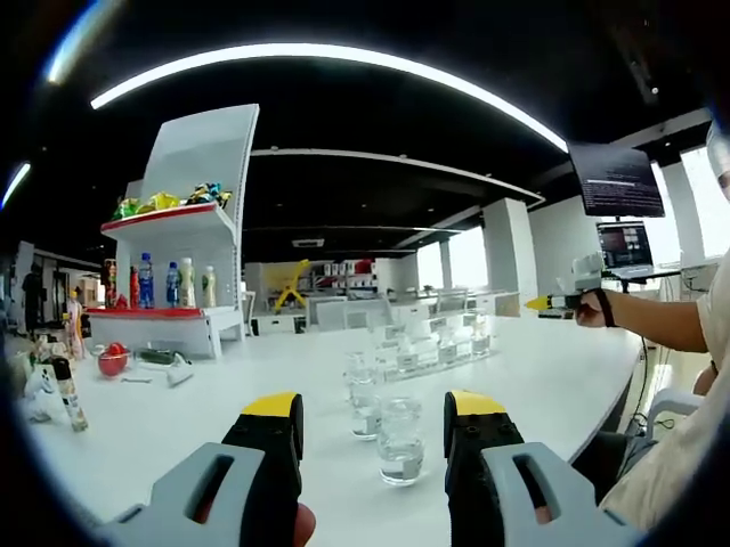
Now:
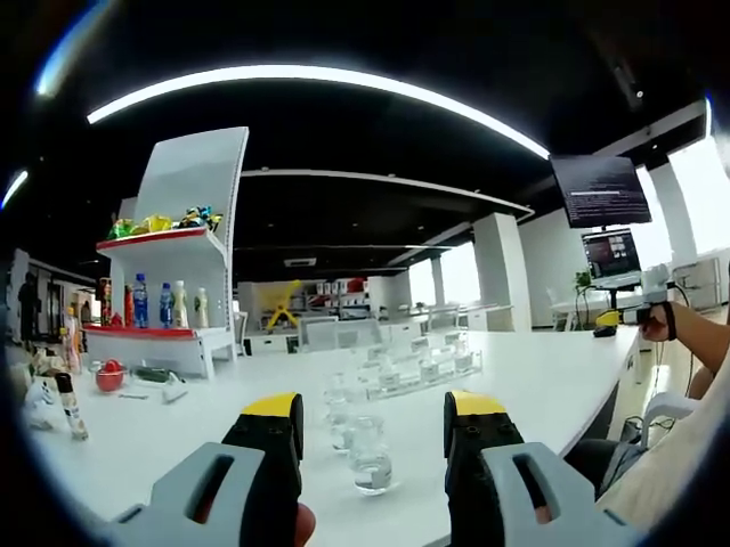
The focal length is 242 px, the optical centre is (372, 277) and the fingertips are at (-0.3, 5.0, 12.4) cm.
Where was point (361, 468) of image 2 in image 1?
[389, 456]
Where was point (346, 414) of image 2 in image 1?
[370, 396]
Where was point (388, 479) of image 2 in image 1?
[419, 468]
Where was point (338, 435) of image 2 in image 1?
[361, 420]
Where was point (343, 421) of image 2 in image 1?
[366, 404]
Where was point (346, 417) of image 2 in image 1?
[369, 400]
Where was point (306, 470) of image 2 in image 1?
[318, 463]
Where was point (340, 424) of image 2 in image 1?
[363, 407]
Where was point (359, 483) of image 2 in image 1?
[387, 473]
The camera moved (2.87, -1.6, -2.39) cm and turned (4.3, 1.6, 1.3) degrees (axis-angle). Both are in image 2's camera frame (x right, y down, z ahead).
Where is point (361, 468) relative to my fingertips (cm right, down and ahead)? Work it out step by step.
Same point in image 1: (389, 456)
Lens distortion: too large to triangulate
Estimated depth ≈ 19.0 cm
Right of the camera ≈ -1.2 cm
Down from the camera ≈ 19.7 cm
From the fingertips = (right, down, depth) − fingertips = (-1.2, 19.7, 19.0) − (-0.3, 5.0, 12.4) = (-0.9, 14.7, 6.6) cm
Between the fingers? no
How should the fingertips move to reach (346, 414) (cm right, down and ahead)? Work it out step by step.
Same point in image 1: (370, 396)
Lens distortion: too large to triangulate
Estimated depth ≈ 29.2 cm
Right of the camera ≈ -3.6 cm
Down from the camera ≈ 18.8 cm
From the fingertips = (right, down, depth) − fingertips = (-3.6, 18.8, 29.2) − (-0.3, 5.0, 12.4) = (-3.3, 13.8, 16.8) cm
Between the fingers? no
